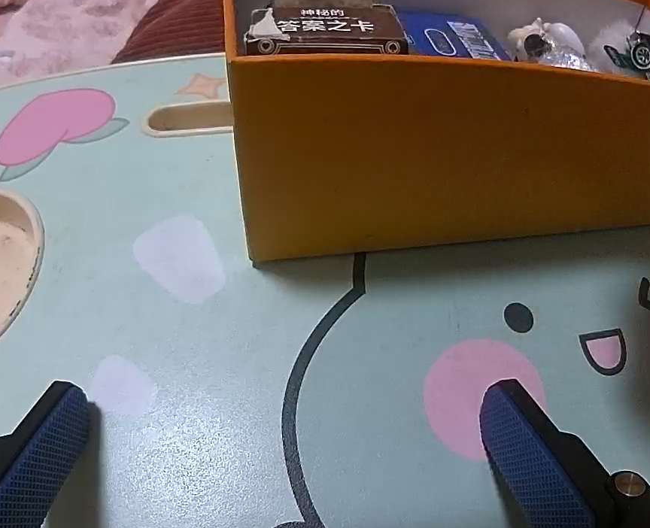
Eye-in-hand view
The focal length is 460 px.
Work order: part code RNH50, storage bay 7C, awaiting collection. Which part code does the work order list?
RNH50
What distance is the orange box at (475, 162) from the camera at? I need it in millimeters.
112 mm
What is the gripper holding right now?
Nothing, it's empty
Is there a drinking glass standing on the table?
No, there isn't
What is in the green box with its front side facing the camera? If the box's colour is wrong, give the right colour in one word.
Orange
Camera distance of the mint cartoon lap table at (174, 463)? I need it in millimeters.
99 mm
